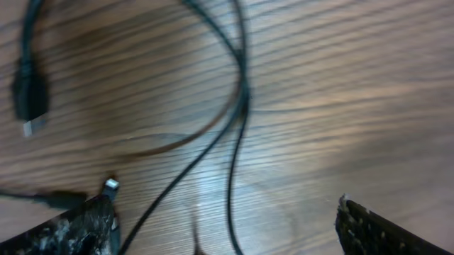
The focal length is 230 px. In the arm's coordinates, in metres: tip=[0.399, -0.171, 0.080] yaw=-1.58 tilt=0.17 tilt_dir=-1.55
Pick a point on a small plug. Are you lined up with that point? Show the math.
Small plug: at (30, 98)
Spot straight below the gripper: (207, 123)
Gap right in the image ≈ -0.105 m
Gap up in the image ≈ 0.027 m
Image right, in the arm's axes = (cos(yaw), sin(yaw)) = (cos(-1.58), sin(-1.58)) = (-0.009, -1.000)
Image up, in the arm's axes = (-sin(yaw), cos(yaw)) = (1.000, -0.009)
Move = gap right · image right + gap up · image up = -0.105 · (-0.009, -1.000) + 0.027 · (1.000, -0.009) = (0.028, 0.105) m
Target = tip + move = (0.399, -0.171) + (0.028, 0.105) = (0.427, -0.066) m
Length of the move = √(0.028² + 0.105²) = 0.109 m
Lined up (within 0.02 m)? 0.109 ≥ 0.02, so no
